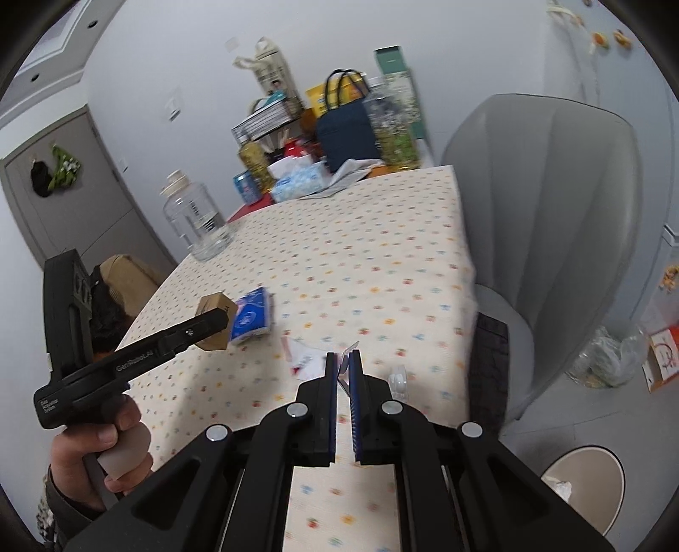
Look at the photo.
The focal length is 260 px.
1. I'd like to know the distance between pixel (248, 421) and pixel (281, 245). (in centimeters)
~32.0cm
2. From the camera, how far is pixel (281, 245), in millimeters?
The depth is 456mm.
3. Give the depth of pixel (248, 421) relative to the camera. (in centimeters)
Around 20.8cm.
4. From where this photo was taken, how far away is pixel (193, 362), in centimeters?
About 30.0cm from the camera.
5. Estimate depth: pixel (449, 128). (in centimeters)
Pixel (449, 128) sits about 75.8cm away.
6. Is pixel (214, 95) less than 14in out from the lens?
No.
